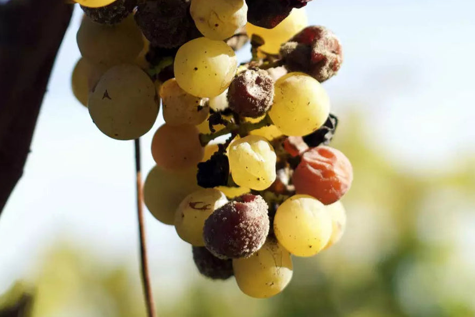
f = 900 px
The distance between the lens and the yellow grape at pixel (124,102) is 188 mm.
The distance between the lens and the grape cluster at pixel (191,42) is 186 mm.
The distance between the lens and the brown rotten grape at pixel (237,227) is 181 mm.
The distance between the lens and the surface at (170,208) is 209 mm.
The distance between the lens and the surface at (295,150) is 205 mm.
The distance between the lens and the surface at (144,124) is 192 mm.
